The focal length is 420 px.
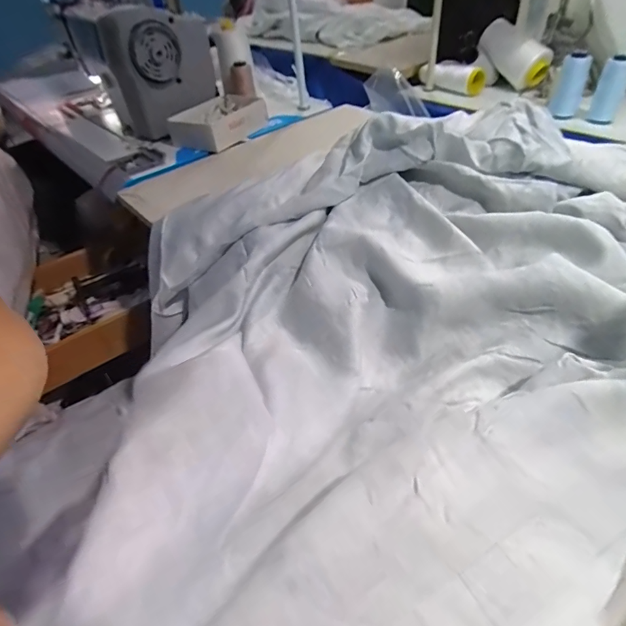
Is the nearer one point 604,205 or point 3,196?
point 604,205

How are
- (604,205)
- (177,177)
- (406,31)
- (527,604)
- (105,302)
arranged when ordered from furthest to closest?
(406,31)
(105,302)
(177,177)
(604,205)
(527,604)

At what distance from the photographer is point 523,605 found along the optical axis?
0.16 m

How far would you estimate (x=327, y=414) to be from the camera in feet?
1.04

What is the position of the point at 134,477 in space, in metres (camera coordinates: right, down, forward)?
(-0.077, 0.071, 0.185)

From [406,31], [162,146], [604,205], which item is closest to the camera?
[604,205]

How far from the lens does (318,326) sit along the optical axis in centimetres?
40.9

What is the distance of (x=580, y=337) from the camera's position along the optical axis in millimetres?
384

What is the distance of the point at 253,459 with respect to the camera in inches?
8.81

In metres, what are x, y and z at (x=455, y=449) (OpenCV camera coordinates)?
(0.087, 0.083, 0.256)

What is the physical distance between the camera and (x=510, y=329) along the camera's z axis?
395mm

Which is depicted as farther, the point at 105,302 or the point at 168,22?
the point at 105,302

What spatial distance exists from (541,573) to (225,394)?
189mm

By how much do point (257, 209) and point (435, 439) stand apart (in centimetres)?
38.1

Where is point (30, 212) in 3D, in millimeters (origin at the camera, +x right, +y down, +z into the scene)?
(-670, -239, 1015)

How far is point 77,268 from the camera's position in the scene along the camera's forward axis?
1.03 metres

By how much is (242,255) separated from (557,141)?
1.355 feet

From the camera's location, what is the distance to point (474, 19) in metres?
0.97

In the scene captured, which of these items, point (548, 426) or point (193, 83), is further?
point (193, 83)

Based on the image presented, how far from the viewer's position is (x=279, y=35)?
141.9 cm

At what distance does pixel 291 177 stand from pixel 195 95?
46.9 centimetres

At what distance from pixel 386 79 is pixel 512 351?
0.77 m

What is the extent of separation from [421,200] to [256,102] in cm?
54.6
